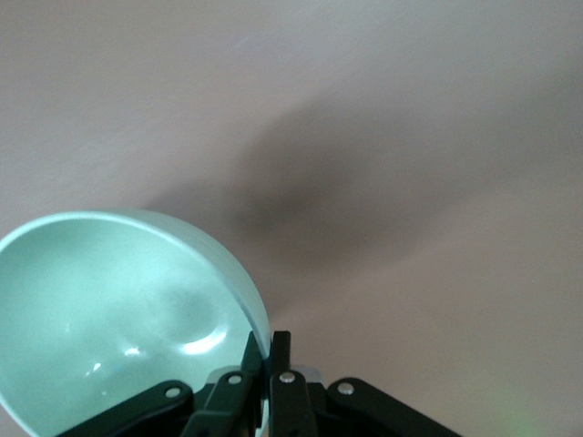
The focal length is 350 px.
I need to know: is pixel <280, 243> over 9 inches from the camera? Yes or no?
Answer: Yes
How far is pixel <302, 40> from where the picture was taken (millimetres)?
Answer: 221 millimetres
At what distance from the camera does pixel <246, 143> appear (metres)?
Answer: 0.25 metres
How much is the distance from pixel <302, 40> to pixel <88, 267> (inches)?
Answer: 7 inches
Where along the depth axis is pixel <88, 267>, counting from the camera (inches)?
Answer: 7 inches
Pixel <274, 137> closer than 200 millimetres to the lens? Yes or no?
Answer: No
